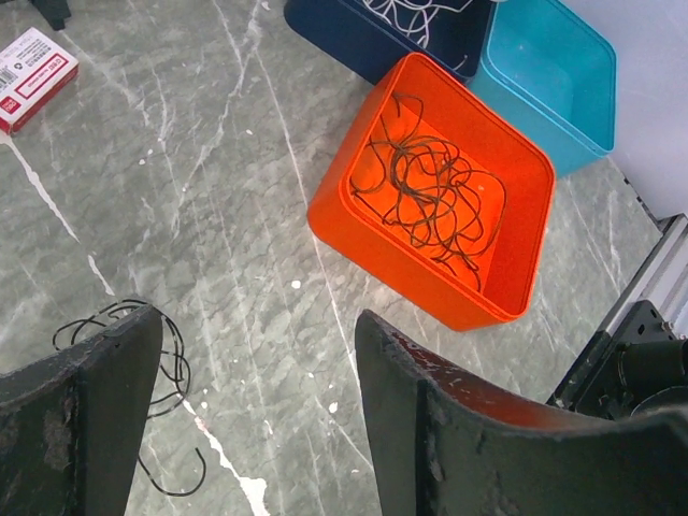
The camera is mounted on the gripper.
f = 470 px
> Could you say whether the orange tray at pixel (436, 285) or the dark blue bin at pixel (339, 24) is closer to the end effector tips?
orange tray
